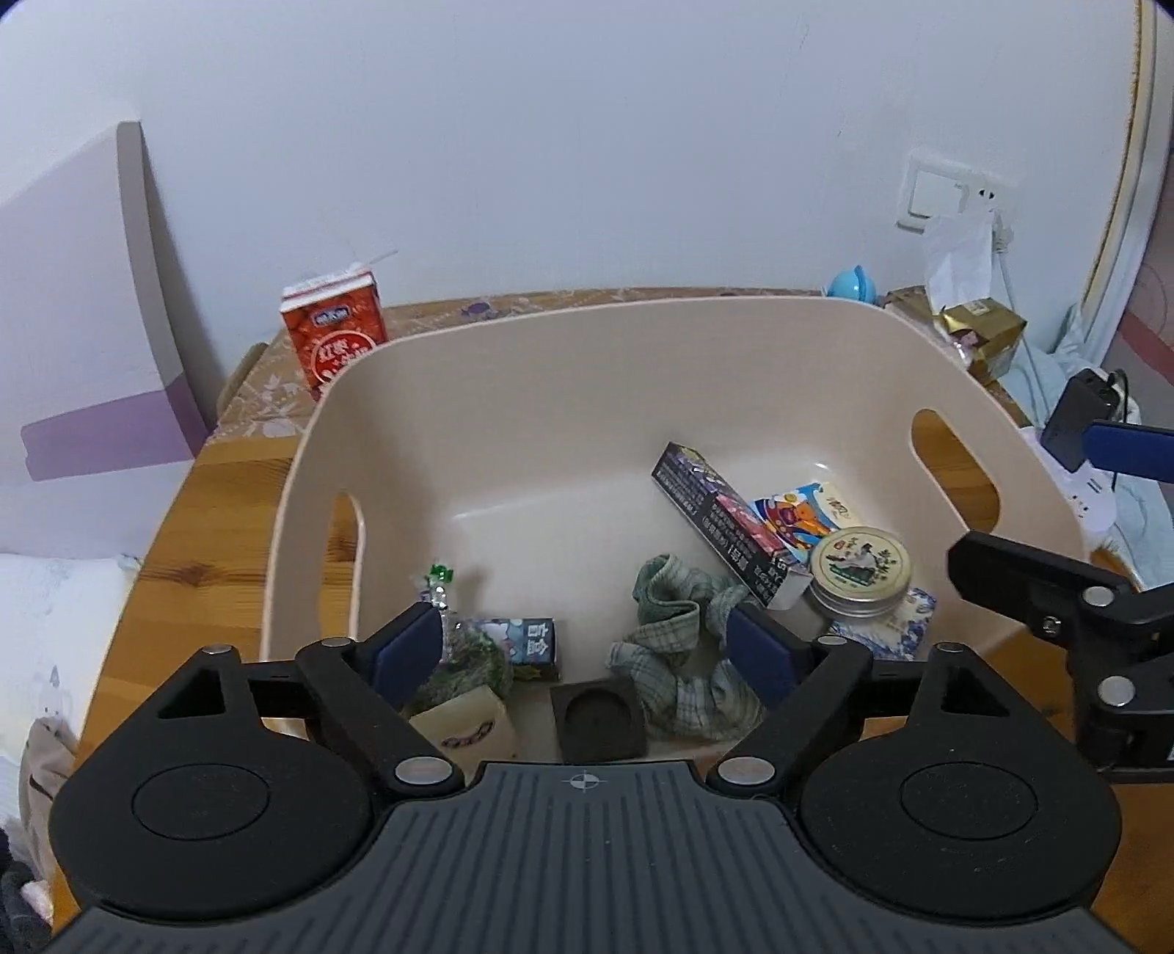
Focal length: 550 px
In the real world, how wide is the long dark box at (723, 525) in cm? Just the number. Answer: 2.9
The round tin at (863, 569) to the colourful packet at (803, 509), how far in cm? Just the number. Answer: 5.6
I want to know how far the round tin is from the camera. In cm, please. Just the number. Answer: 23.5
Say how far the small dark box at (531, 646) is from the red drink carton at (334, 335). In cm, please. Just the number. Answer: 20.2
